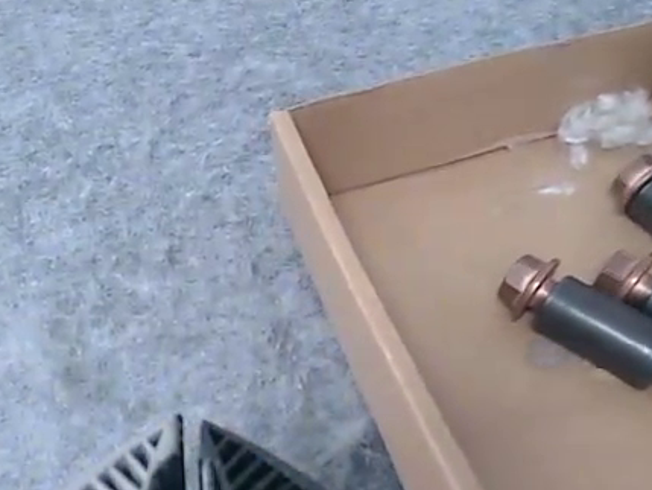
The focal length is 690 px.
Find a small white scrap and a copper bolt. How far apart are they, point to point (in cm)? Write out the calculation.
Small white scrap: at (611, 120), depth ~ 27.4 cm
Copper bolt: at (625, 277), depth ~ 21.4 cm
Gap across the image ~ 7.1 cm
Depth gap = 27.4 - 21.4 = 6.0 cm
Total distance = sqrt(gap across the image**2 + depth gap**2) = sqrt(7.1**2 + 6.0**2) = 9.3 cm
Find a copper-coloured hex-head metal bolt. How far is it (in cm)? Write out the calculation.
Pixel: (591, 323)
Edge pixels: (612, 373), (646, 315)
Size in the image = sqrt((646 - 612)**2 + (373 - 315)**2) = 67 px
Actual size ~ 2.0 cm
Distance = focal length * actual size / size in the image = 690 * 2.0 / 67 = 20.6 cm
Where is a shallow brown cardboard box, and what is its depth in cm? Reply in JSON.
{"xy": [564, 486], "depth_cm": 20.1}
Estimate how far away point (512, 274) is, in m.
0.225
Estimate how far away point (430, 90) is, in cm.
25.4
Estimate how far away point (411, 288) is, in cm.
24.8
